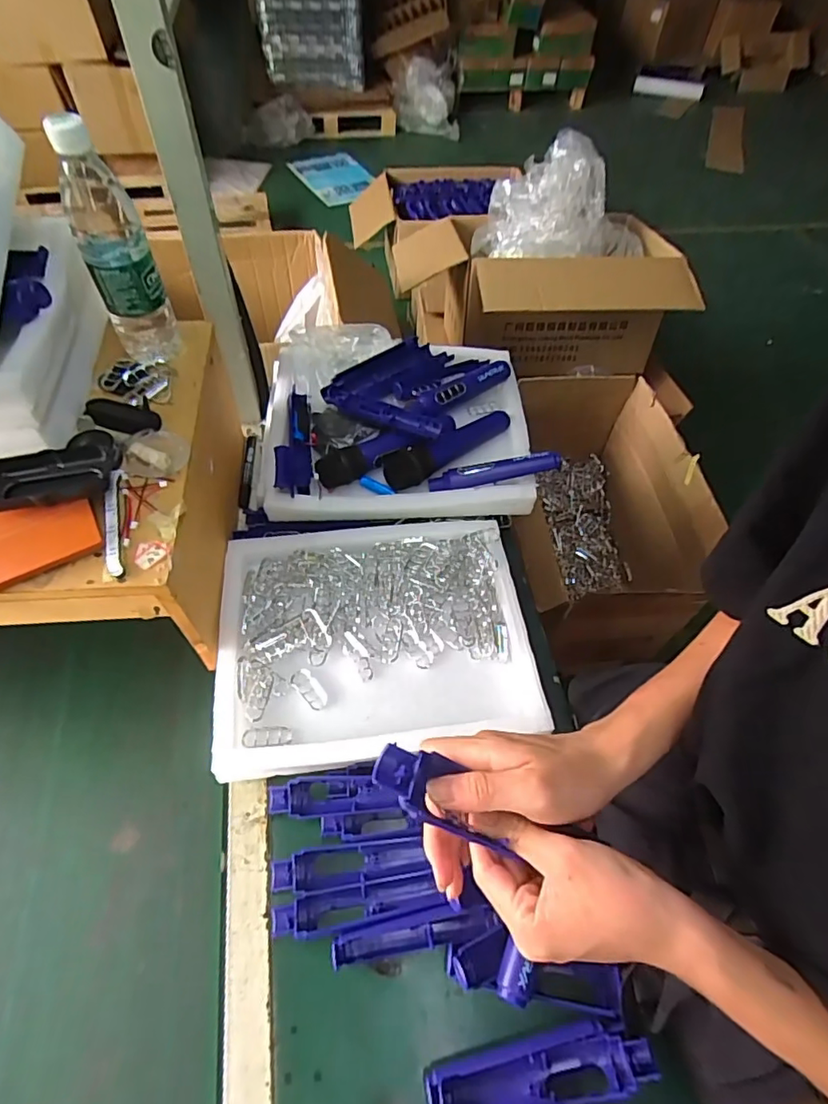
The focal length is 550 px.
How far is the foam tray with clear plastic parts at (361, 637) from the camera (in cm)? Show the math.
Opposite edges: (213, 711), (551, 711)
Actual size ≈ 40.4 cm
Size in pixels = 551 - 213 = 338 px
Depth = focal length × actual size / size in pixels = 550 × 40.4 / 338 = 65.7 cm
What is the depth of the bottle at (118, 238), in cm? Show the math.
Opposite edges: (61, 114), (161, 366)
Actual size ≈ 27.3 cm
Size in pixels = √((161 - 61)² + (366 - 114)²) = 271 px
Depth = focal length × actual size / size in pixels = 550 × 27.3 / 271 = 55.4 cm
